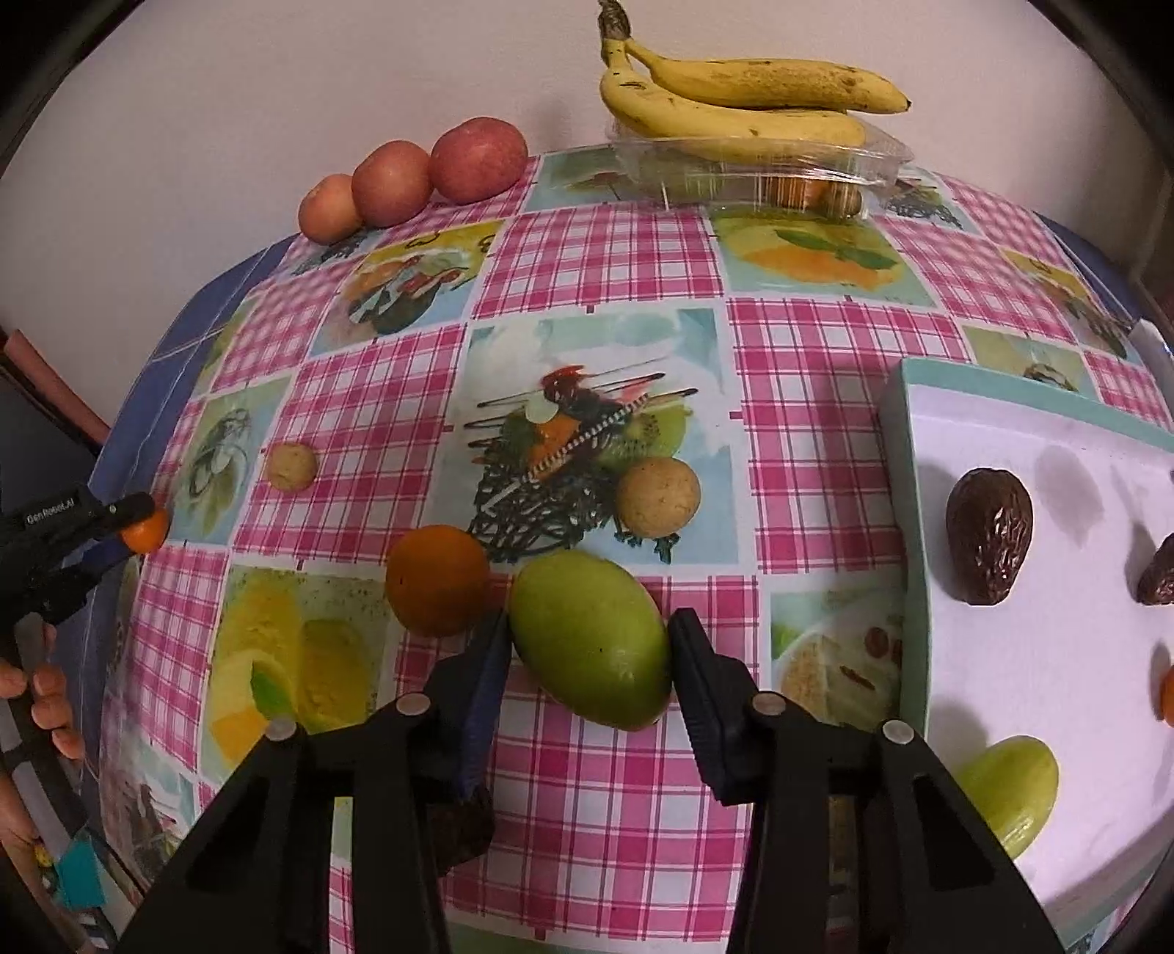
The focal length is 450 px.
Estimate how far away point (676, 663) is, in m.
0.099
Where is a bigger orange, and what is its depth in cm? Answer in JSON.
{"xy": [438, 578], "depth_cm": 12.6}
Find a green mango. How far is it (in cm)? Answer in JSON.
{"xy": [590, 646], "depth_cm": 9.8}
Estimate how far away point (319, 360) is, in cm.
22.8
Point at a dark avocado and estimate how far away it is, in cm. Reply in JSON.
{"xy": [462, 822], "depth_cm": 9.3}
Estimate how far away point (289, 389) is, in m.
0.226
